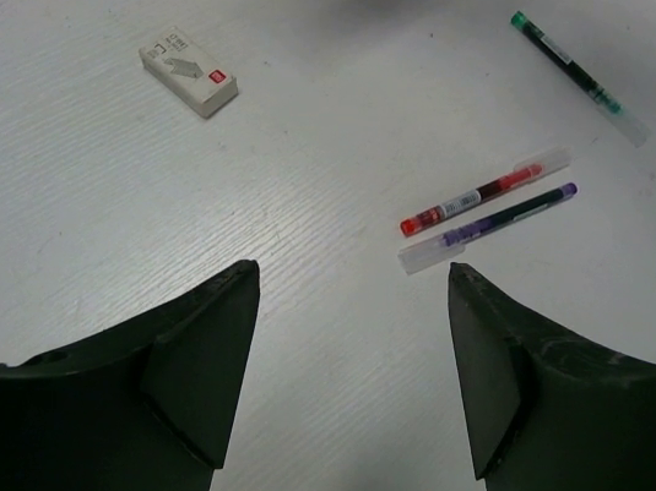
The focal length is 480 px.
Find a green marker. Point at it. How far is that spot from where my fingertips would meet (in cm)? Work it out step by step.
Where the fingertips would meet: at (351, 273), depth ≈ 14.9 cm
Green marker: at (627, 123), depth ≈ 37.8 cm
Ahead = object depth − fingertip depth = 37.8 − 14.9 = 22.9 cm
Right of the fingertips ≈ 21.0 cm
Down from the fingertips ≈ -9.3 cm
Distance = √(ahead² + right² + down²) = √(22.9² + 21.0² + (-9.3)²) = 32.4 cm
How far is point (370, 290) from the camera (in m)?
0.29
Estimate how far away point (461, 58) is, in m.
0.36
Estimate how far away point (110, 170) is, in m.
0.28
